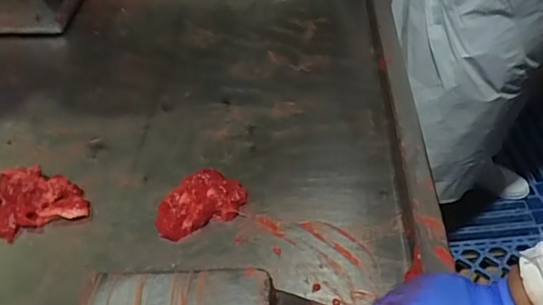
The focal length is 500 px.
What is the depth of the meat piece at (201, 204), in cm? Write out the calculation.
Endpoints: (155, 226), (246, 190)
Actual size ≈ 13.6 cm
Size in pixels = √((246 − 155)² + (226 − 190)²) = 98 px
Distance = focal length × actual size / size in pixels = 500 × 13.6 / 98 = 69.4 cm
